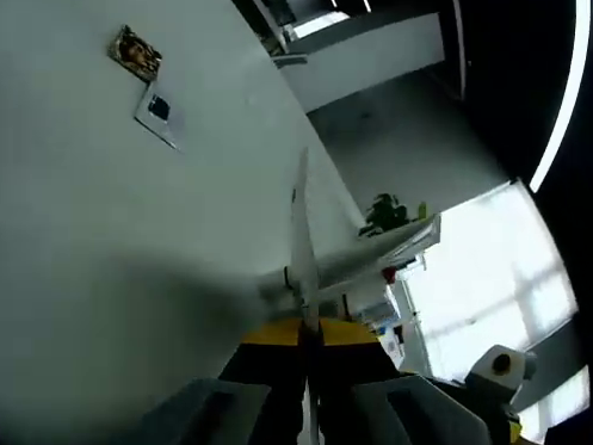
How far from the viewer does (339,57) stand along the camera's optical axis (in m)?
2.39

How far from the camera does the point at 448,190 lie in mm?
2453

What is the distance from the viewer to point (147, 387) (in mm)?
100

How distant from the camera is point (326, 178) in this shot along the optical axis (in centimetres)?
94.7

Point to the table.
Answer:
(61, 252)

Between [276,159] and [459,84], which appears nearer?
[276,159]

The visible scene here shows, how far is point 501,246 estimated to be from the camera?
77.88 inches

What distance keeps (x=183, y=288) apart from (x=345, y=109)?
3.86 m

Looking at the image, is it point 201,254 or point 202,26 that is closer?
point 201,254

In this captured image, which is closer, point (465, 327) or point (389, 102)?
point (465, 327)

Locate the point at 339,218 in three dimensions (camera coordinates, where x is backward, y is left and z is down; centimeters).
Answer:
(-88.6, -15.2, -1.2)

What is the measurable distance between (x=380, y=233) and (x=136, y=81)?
1.03 metres

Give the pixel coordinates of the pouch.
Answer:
(301, 234)

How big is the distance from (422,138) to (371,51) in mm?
1276

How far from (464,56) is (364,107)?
5.598ft

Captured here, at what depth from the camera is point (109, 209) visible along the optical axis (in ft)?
0.40

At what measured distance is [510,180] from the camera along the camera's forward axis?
2126 millimetres

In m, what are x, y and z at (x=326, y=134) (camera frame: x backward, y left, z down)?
(-3.451, -0.426, -1.265)

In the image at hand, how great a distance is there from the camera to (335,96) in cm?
282.3
